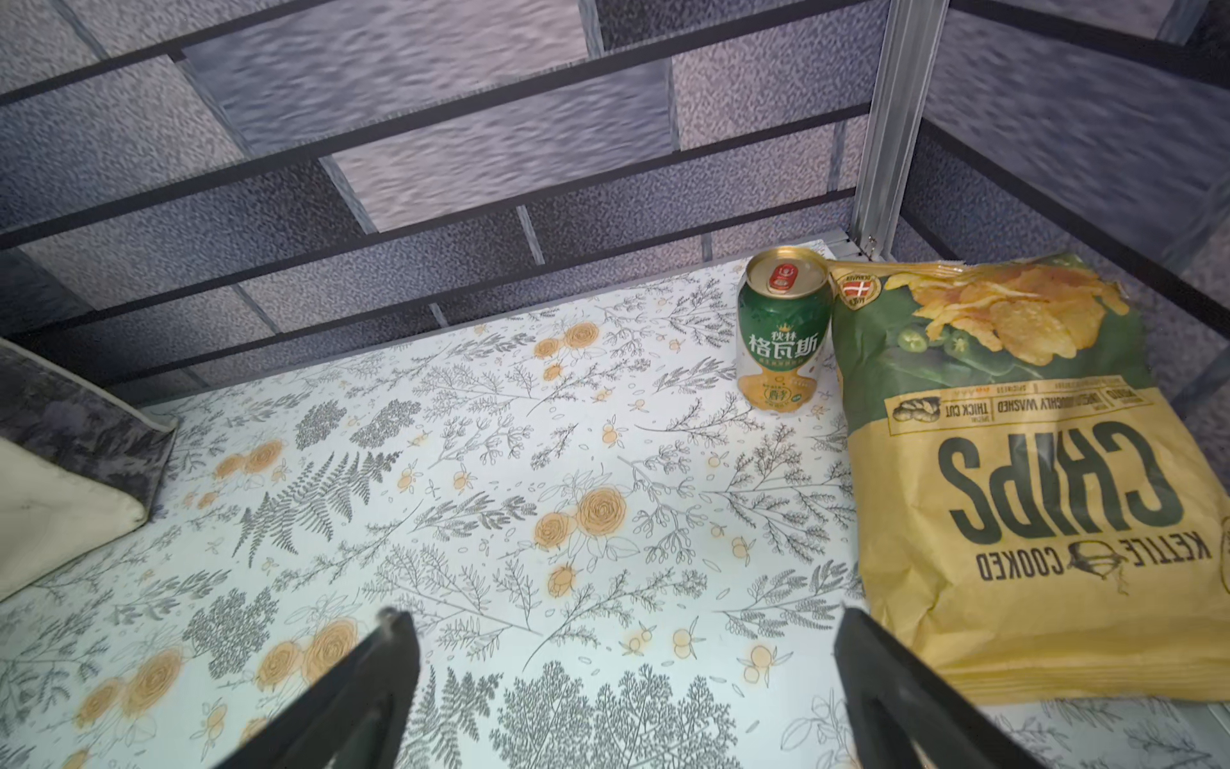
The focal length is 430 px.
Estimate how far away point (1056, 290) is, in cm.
25.2
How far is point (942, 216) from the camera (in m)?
0.429
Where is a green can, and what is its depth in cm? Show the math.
Pixel: (785, 339)
Endpoints: (785, 246), (785, 412)
Size in the image = 412 - 246 = 166 px
Physical size ≈ 11.9 cm
Depth = focal length × physical size / size in the image = 430 × 11.9 / 166 = 30.8 cm
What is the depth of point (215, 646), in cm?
33.3
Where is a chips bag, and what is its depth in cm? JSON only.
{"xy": [1032, 466], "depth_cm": 23.6}
